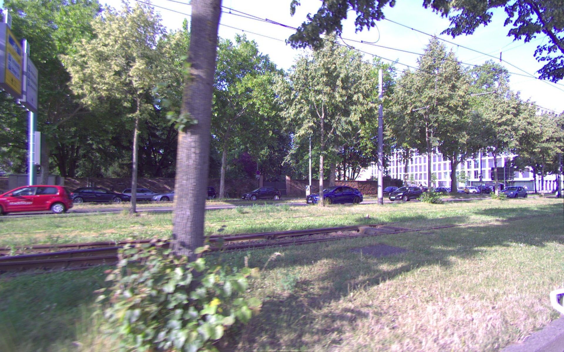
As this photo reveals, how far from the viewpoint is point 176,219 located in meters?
10.4

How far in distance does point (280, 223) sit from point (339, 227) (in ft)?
6.29

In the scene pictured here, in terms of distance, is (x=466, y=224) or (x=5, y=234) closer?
(x=5, y=234)

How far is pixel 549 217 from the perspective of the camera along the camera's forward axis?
11.7m

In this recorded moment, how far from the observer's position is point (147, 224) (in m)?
8.77

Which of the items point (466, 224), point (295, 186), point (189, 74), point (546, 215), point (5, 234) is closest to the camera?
point (189, 74)

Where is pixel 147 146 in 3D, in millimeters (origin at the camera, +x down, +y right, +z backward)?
(-3957, -17781, -37531)

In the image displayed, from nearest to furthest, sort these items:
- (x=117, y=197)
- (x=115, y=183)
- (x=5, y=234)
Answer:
(x=5, y=234) < (x=117, y=197) < (x=115, y=183)

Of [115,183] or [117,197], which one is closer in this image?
[117,197]

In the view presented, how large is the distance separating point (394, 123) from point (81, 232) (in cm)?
1949

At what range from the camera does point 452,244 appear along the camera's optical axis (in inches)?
259

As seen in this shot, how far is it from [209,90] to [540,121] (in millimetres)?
39863

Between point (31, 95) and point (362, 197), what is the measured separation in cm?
2112

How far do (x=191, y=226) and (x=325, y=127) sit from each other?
43.1 ft

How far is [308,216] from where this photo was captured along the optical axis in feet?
35.7

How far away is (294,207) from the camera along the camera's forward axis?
15413 millimetres

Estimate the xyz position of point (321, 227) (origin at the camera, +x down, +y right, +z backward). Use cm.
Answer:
(146, 116, -898)

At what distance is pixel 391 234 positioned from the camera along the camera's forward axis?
7562 mm

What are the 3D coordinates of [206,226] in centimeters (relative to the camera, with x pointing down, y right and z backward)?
(133, -219, -818)

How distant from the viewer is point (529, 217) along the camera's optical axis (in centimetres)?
1171

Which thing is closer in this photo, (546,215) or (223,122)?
(546,215)

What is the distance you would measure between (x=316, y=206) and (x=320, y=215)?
392cm

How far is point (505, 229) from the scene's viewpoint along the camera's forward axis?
28.3 ft
